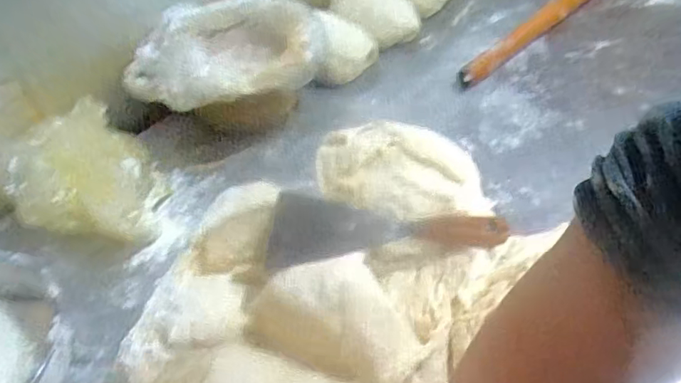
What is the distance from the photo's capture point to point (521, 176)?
653mm

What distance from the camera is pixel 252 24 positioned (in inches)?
29.09

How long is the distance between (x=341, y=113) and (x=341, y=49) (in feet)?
0.293

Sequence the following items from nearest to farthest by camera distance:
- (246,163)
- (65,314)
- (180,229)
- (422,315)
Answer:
(422,315) < (65,314) < (180,229) < (246,163)

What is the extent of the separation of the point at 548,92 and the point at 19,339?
670 mm

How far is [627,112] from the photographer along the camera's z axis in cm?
69.9

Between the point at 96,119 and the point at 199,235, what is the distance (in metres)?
0.208

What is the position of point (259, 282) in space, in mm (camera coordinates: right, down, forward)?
(-76, 85, 526)

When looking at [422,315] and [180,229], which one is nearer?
[422,315]

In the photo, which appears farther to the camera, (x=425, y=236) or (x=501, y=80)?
(x=501, y=80)

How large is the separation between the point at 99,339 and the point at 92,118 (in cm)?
24.7

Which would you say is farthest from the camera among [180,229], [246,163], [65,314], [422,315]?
[246,163]

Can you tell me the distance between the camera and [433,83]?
805 mm

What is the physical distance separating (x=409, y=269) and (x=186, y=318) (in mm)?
204

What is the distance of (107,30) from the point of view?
1.124 meters

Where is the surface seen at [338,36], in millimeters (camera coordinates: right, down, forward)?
(-3, -210, 762)

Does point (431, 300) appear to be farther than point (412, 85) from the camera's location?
No

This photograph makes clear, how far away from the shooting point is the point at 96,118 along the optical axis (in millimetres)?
638

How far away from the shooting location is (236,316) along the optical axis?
489 mm

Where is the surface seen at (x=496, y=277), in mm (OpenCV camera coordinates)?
(137, 75, 494)

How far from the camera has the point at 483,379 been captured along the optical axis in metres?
0.299

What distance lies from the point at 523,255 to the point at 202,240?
12.12 inches

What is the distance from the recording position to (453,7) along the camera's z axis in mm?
908
